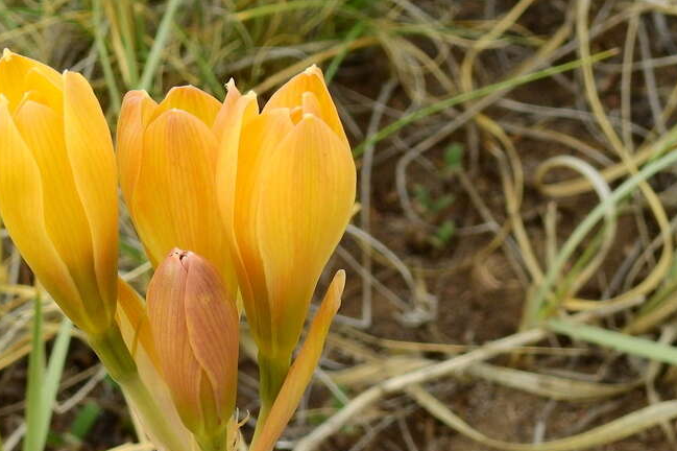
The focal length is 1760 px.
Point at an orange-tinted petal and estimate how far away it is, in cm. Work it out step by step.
Location: (93, 177)
Endpoints: (75, 72), (111, 321)
Apparent size = sqrt((111 - 75)^2 + (321 - 72)^2) = 252 px
Real size ≈ 3.7 cm
Distance = focal length * real size / apparent size = 1760 * 3.7 / 252 = 25.8 cm
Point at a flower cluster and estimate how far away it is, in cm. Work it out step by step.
Location: (196, 243)
Endpoints: (8, 52), (275, 440)
Apparent size = sqrt((275 - 8)^2 + (440 - 52)^2) = 471 px
Real size ≈ 6.9 cm
Distance = focal length * real size / apparent size = 1760 * 6.9 / 471 = 25.8 cm
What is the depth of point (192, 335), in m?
0.257
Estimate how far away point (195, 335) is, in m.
0.257
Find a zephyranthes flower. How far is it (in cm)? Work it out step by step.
Location: (282, 205)
Endpoints: (267, 400), (294, 77)
Apparent size = sqrt((294 - 267)^2 + (400 - 77)^2) = 324 px
Real size ≈ 4.7 cm
Distance = focal length * real size / apparent size = 1760 * 4.7 / 324 = 25.5 cm
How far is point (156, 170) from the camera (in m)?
0.255
